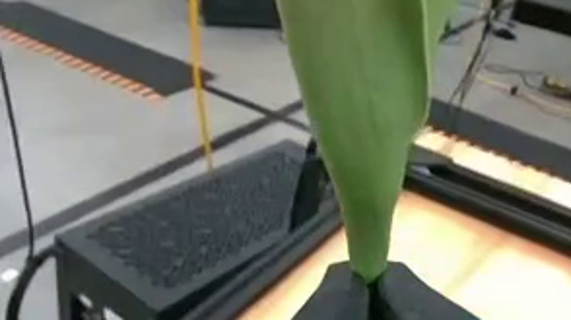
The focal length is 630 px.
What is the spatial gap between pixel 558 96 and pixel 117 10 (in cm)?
270.5

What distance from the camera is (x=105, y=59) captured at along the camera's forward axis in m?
3.21

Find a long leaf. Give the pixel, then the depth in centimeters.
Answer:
(360,33), 9.0 centimeters

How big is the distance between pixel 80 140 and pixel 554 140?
7.338ft

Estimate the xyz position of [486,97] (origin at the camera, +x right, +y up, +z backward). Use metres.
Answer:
(1.128, 0.345, -3.511)

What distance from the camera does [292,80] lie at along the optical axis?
3.34 metres

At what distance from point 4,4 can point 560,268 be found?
12.253ft

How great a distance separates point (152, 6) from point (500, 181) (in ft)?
12.07

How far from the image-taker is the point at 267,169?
1.24 m

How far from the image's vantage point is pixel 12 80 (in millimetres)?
2823

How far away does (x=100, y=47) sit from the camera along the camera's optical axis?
333.3 centimetres

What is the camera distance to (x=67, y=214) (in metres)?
2.02

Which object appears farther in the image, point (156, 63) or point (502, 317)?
point (156, 63)

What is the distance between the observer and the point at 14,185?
212.3cm

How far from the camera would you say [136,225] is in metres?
1.03

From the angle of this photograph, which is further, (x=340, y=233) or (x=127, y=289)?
(x=127, y=289)

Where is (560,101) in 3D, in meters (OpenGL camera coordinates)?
(1.621, 0.341, -3.667)

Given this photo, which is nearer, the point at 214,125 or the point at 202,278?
the point at 202,278
